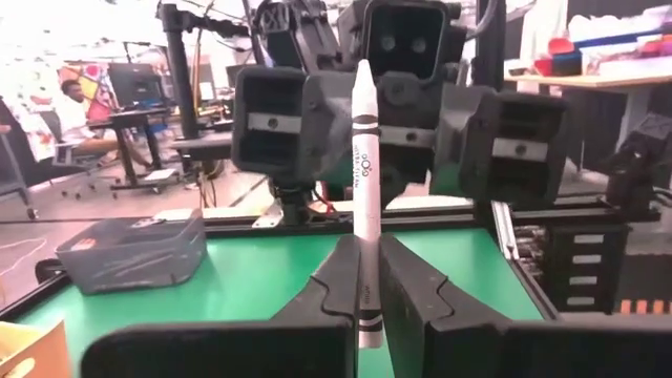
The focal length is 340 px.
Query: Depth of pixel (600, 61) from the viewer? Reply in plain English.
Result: Measured from the camera, pixel (600, 61) is 183.2 cm away.
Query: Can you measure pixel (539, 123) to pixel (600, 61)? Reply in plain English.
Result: The segment joining pixel (539, 123) and pixel (600, 61) has a length of 221.5 cm.
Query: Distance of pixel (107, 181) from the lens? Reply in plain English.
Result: In this image, the depth of pixel (107, 181) is roughly 477.9 cm.
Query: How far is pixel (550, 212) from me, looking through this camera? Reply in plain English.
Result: Pixel (550, 212) appears at a camera distance of 61.3 cm.
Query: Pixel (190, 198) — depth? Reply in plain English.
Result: The distance between the lens and pixel (190, 198) is 370.5 cm.
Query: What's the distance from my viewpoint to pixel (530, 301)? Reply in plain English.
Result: In this image, the depth of pixel (530, 301) is roughly 41.5 cm.
